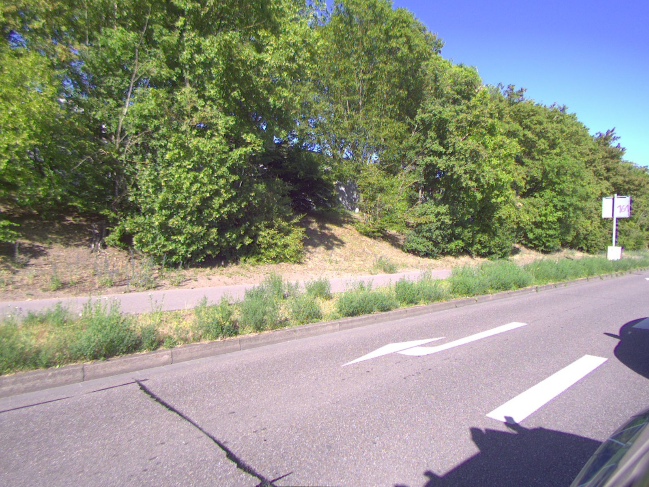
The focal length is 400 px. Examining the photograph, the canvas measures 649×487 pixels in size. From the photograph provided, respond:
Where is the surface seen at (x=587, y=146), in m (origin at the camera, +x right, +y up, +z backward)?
(22.65, 8.11, -36.41)

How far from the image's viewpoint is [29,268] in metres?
8.28

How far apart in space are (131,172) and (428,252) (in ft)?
44.5

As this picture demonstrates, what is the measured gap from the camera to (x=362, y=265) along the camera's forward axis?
14569 mm

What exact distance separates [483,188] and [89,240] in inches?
710

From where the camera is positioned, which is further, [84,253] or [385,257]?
[385,257]

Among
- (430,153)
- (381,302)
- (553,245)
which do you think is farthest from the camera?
(553,245)

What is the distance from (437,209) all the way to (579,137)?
19.9 metres

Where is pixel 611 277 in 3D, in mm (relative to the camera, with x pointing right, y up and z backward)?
(12663, -1445, -18781)

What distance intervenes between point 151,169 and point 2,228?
3687mm

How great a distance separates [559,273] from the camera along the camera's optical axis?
15124mm

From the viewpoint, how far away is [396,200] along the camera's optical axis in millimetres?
18308

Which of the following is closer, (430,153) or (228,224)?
(228,224)

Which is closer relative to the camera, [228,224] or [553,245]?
[228,224]

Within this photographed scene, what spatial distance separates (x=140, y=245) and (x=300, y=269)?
4.82m

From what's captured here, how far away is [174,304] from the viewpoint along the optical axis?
7368mm

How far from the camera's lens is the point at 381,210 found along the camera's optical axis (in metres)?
18.5

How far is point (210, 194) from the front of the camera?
33.9 ft

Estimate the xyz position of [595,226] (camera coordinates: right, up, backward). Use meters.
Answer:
(22.23, 1.33, -34.72)

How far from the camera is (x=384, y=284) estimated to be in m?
10.5

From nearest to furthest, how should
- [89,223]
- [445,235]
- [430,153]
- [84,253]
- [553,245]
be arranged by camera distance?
[84,253] → [89,223] → [430,153] → [445,235] → [553,245]

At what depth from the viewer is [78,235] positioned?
33.3 feet

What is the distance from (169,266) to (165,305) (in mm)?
3384
